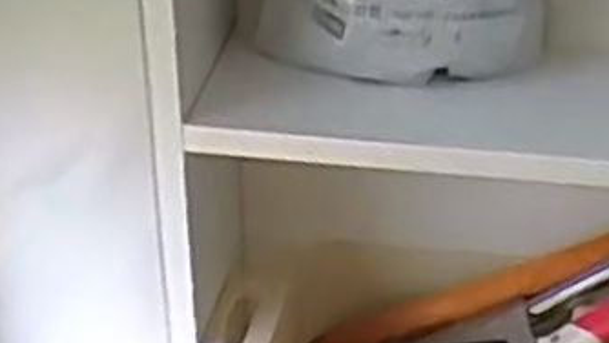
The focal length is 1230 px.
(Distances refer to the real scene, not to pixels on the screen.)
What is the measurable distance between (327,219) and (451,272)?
0.114 metres

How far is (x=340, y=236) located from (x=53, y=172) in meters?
0.226

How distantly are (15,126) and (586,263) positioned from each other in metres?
0.391

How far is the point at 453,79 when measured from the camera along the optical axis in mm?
762

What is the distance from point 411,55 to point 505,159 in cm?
9.4

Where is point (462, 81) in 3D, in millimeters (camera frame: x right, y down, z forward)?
(98, -56, 763)

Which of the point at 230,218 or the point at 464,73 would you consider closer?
the point at 464,73

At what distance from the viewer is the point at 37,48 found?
74.4 centimetres

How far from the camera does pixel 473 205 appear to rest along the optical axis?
88.0 cm

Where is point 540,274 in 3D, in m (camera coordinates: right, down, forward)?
(0.168, 0.073, 0.864)

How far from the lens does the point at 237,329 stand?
2.985 feet

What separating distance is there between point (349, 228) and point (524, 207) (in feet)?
0.433

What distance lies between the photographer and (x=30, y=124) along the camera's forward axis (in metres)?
0.789

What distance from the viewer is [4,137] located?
798 millimetres

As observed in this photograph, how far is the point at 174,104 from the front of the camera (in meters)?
0.708

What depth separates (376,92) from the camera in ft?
2.518

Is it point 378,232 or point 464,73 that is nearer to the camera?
point 464,73

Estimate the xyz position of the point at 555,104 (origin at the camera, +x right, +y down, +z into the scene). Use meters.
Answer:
(0.160, -0.042, 0.783)

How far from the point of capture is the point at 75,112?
775mm

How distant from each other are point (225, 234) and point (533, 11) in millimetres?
258
